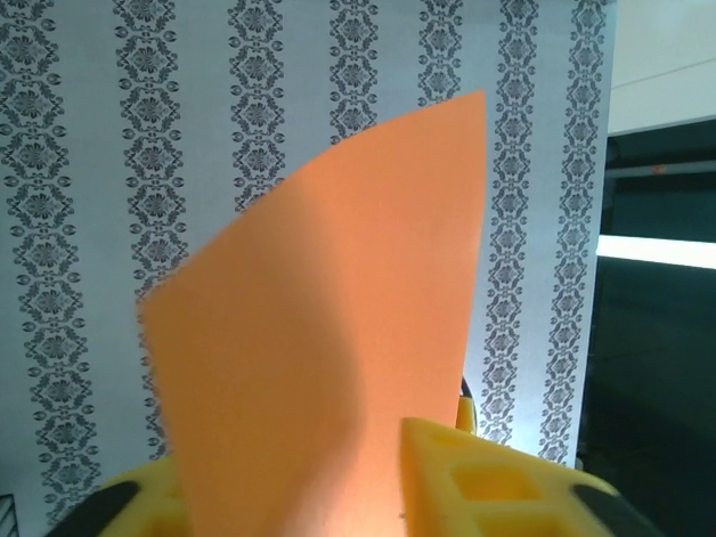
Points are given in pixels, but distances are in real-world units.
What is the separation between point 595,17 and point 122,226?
2.643 ft

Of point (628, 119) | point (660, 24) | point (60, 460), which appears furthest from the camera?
point (628, 119)

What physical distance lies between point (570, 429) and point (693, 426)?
6.344 feet

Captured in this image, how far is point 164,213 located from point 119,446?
1.071 feet

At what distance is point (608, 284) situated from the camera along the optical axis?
8.495 feet

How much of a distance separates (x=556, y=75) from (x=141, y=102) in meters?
0.633

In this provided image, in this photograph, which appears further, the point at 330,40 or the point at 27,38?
the point at 330,40

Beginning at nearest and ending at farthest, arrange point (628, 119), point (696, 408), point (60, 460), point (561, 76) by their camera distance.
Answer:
point (60, 460) < point (561, 76) < point (628, 119) < point (696, 408)

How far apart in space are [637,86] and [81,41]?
1.114 m

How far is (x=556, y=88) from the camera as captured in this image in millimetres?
741

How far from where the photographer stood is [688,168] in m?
2.065

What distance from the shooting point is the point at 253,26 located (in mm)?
587

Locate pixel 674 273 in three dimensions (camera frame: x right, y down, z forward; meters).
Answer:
(1.585, 0.023, 2.250)

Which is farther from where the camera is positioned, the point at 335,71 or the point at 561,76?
the point at 561,76

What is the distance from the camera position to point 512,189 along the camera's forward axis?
2.434 ft

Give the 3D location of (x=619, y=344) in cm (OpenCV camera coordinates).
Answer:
(149.8, 43.7, 256.7)

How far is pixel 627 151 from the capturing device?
229.9cm

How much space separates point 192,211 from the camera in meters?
0.596

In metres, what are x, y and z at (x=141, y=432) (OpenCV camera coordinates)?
(-0.300, 0.228, 0.612)

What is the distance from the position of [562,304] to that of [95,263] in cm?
75.1

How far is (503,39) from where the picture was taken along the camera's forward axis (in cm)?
69.8

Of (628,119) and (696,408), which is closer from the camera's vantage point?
(628,119)

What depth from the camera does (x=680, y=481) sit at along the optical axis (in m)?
2.327
